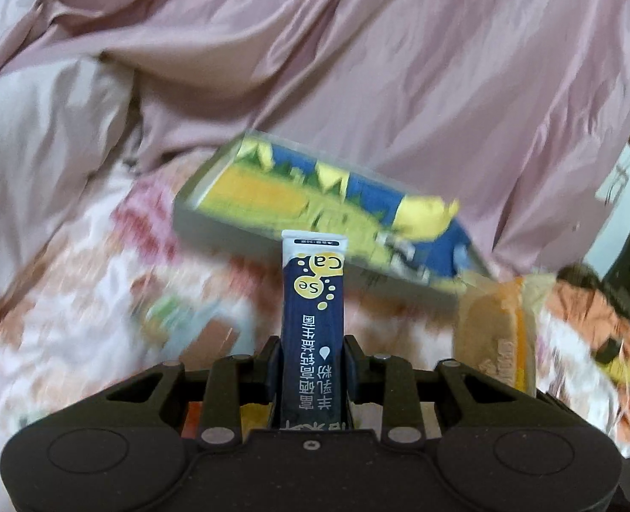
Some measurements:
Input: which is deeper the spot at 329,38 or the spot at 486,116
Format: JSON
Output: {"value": "spot at 486,116"}
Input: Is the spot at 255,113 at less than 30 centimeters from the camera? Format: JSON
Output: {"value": false}
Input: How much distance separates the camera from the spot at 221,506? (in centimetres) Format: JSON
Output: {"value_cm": 3.9}
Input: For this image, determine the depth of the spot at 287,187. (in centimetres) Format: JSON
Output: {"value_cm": 39.9}
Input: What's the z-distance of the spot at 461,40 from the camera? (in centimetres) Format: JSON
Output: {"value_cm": 43.0}
